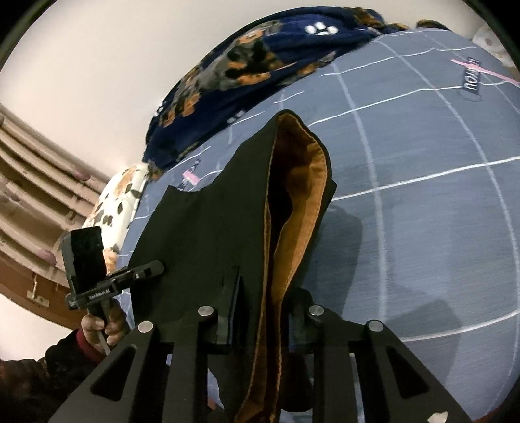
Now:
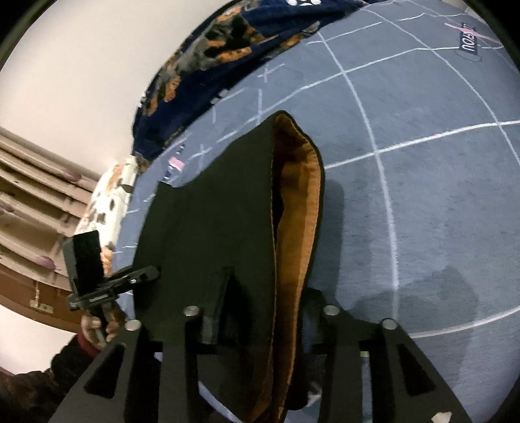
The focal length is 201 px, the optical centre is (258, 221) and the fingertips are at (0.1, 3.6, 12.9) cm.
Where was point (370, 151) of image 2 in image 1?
[370, 188]
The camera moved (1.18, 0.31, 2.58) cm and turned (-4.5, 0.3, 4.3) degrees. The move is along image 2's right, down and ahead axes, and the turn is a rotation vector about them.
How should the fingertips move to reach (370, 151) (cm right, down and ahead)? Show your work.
In image 1: (370, 188)
Lens distortion: too large to triangulate
Depth ≈ 12.5 cm
Right of the camera ≈ 8.2 cm
Down from the camera ≈ -5.1 cm
Offset = (right, down, depth) - fingertips = (8.2, -5.1, 12.5) - (0.1, 3.6, 12.9) = (8.1, -8.7, -0.4) cm
Between the fingers? no
